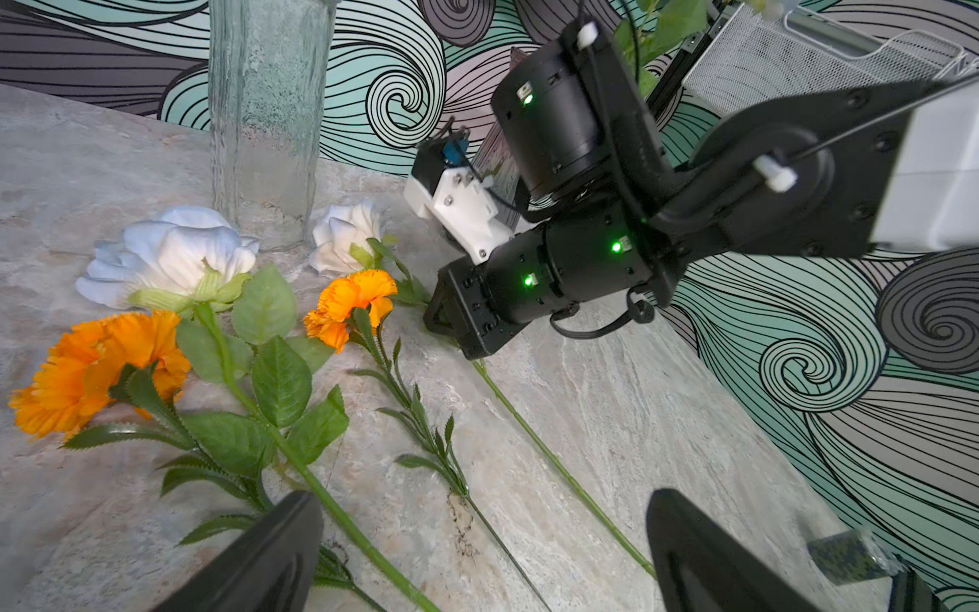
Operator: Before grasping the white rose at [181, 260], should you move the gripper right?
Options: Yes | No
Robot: No
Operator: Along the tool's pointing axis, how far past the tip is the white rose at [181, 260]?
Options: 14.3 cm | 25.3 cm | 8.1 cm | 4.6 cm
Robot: 14.3 cm
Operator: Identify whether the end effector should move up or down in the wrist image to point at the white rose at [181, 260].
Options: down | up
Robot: up
